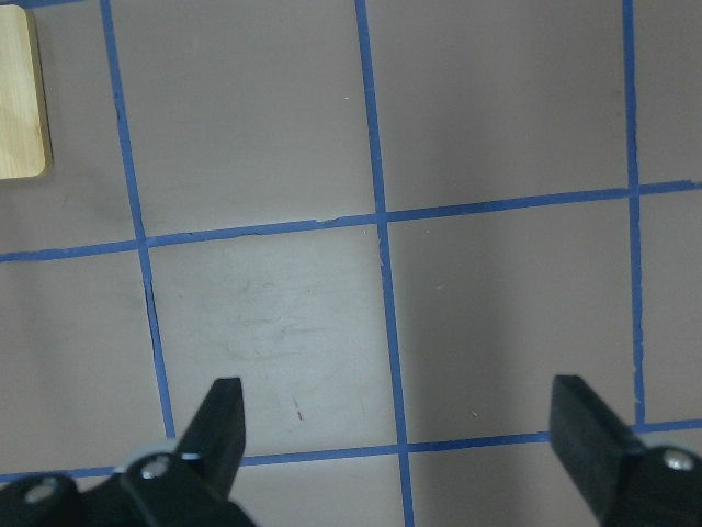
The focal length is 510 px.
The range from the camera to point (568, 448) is 5 in.
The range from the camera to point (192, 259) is 20 in.
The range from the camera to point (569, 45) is 19 in.
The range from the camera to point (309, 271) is 20 in.
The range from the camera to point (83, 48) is 19 in.
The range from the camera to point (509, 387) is 20 in.
